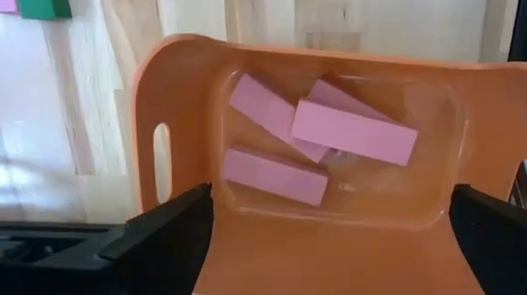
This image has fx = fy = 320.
From the hand's current position, the orange bin seen at (497,111) is to the right.
The approach-axis offset between the TCP and the orange bin seen at (497,111) is 8.0 cm.
